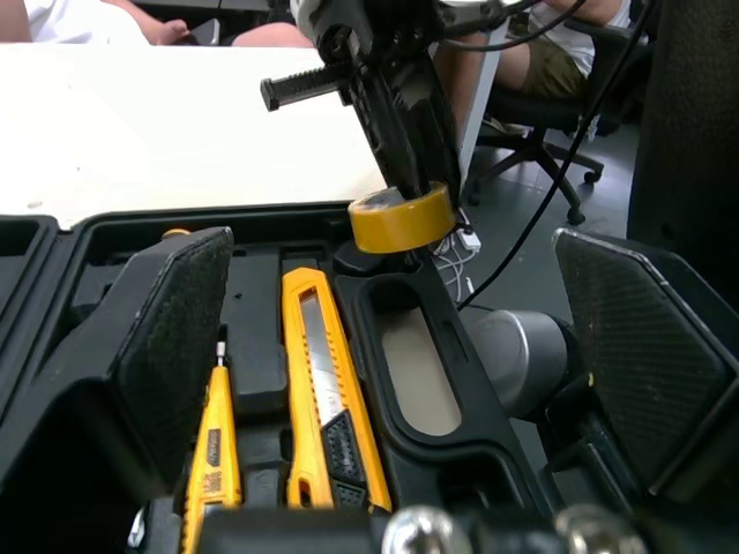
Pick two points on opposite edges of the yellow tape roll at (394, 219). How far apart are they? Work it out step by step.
Physical size ≈ 4.7 cm
Edge pixels: (353, 228), (451, 208)
Apparent size = √((451 - 353)² + (228 - 208)²) = 100 px
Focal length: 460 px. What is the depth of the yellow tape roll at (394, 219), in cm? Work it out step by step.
Distance from the camera = focal length × physical size / apparent size = 460 × 4.7 / 100 = 21.6 cm
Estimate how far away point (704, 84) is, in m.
0.181
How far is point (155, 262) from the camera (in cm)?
7.0
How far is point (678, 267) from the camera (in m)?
0.070
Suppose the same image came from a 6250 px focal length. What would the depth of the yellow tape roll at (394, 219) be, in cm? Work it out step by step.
Distance from the camera = focal length × physical size / apparent size = 6250 × 4.7 / 100 = 293.8 cm
